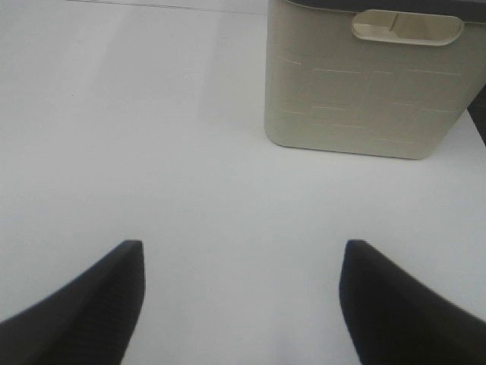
[request] Which way to the beige bin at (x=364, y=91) from the tool tip, left or right?
[reply] right
[request] please estimate depth for the beige bin
[reply] around 381 mm
